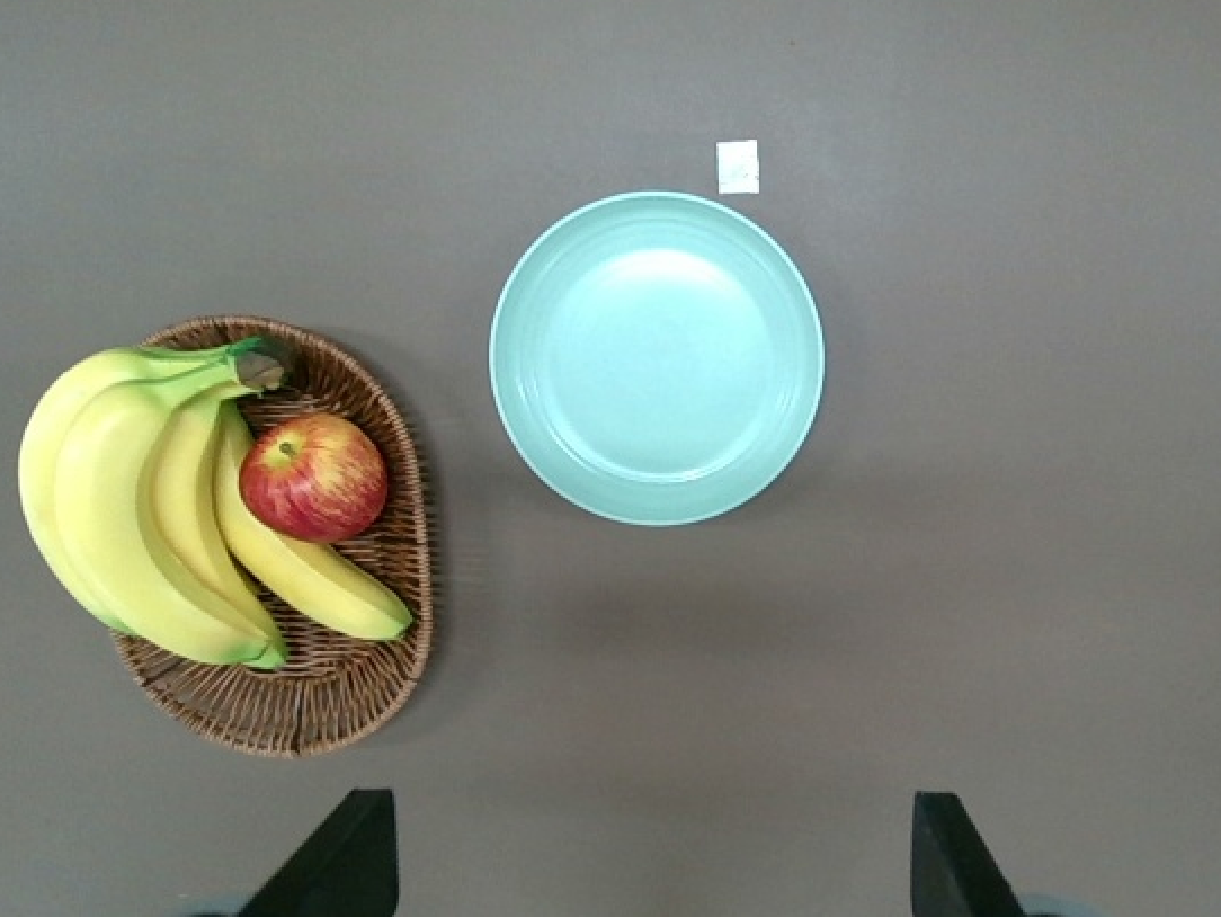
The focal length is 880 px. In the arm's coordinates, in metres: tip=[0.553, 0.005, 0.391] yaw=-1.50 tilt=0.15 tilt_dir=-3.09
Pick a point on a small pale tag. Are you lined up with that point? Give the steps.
Small pale tag: pixel (737, 165)
Where the gripper would land: (697, 434)
Error right in the picture ≈ 0.027 m
Error up in the picture ≈ 0.159 m
Picture right, in the arm's axes = (cos(yaw), sin(yaw)) = (cos(-1.50), sin(-1.50)) = (0.071, -0.997)
Picture up, in the arm's axes = (-sin(yaw), cos(yaw)) = (0.997, 0.071)
Move = error right × picture right + error up × picture up = 0.027 × (0.071, -0.997) + 0.159 × (0.997, 0.071) = (0.160, -0.016) m
Target = tip + move = (0.553, 0.005) + (0.160, -0.016) = (0.713, -0.011) m
Distance to move = √(0.160² + (-0.016)²) = 0.161 m
Lined up (within 0.02 m)? 0.161 ≥ 0.02, so no
